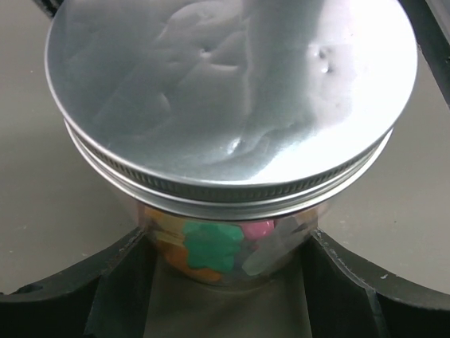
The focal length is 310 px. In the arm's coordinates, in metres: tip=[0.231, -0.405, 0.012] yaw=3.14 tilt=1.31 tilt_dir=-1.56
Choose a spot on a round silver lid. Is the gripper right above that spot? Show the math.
Round silver lid: at (228, 96)
Going straight down, the gripper lands at: (227, 231)
Gap right in the picture ≈ 0.005 m
Gap up in the picture ≈ -0.003 m
Picture right, in the arm's axes = (cos(yaw), sin(yaw)) = (cos(3.14), sin(3.14)) = (-1.000, 0.002)
Picture up, in the arm's axes = (-sin(yaw), cos(yaw)) = (-0.002, -1.000)
Move = gap right · picture right + gap up · picture up = 0.005 · (-1.000, 0.002) + (-0.003) · (-0.002, -1.000) = (-0.005, 0.003) m
New position = tip + move = (0.231, -0.405) + (-0.005, 0.003) = (0.226, -0.402) m
Distance to move = √((-0.005)² + 0.003²) = 0.006 m
Lined up (within 0.02 m)? 0.006 < 0.02, so yes
